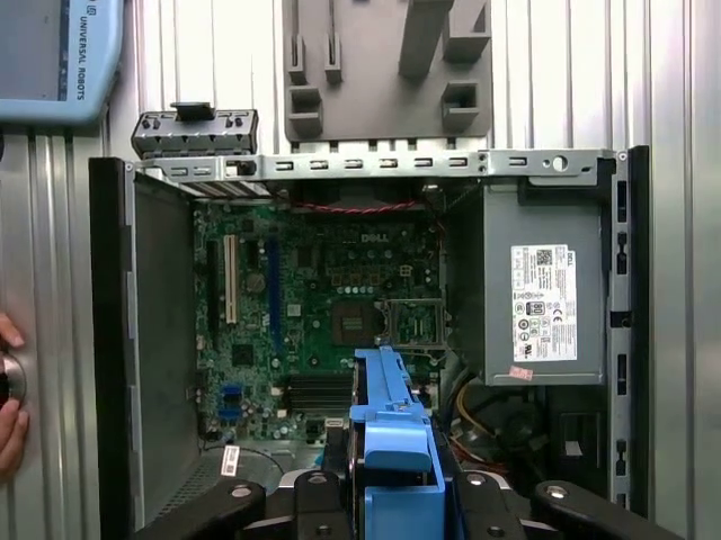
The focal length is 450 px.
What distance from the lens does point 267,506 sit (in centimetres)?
10.5

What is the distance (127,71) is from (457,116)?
1.125 ft

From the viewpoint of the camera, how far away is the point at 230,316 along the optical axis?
16.89 inches

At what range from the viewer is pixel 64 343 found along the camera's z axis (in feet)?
1.533

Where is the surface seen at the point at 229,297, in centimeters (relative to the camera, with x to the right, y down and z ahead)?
(-12.6, 2.1, 42.8)

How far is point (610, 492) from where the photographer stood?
29.0 centimetres

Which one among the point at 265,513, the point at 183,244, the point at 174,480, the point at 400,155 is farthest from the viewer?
the point at 183,244

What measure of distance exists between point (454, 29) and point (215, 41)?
0.244m

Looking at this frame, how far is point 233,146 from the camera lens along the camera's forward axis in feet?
1.078

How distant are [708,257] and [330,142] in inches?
15.86

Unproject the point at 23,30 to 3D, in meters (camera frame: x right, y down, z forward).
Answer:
(-0.328, -0.239, 0.430)

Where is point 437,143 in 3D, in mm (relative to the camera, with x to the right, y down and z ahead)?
(78, -135, 452)

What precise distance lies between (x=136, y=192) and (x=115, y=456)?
17.5 centimetres

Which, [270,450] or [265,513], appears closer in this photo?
[265,513]

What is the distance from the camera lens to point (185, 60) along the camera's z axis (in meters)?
0.459

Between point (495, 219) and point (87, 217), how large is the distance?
1.353ft

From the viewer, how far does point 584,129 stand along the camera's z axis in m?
0.450

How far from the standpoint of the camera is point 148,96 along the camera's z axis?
0.461 metres

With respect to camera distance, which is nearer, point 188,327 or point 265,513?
point 265,513

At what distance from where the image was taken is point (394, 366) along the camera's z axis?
20.1 centimetres

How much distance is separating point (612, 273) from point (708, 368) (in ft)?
0.896

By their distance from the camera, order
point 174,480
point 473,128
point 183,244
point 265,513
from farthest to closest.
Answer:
1. point 473,128
2. point 183,244
3. point 174,480
4. point 265,513

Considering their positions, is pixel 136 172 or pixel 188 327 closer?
pixel 136 172
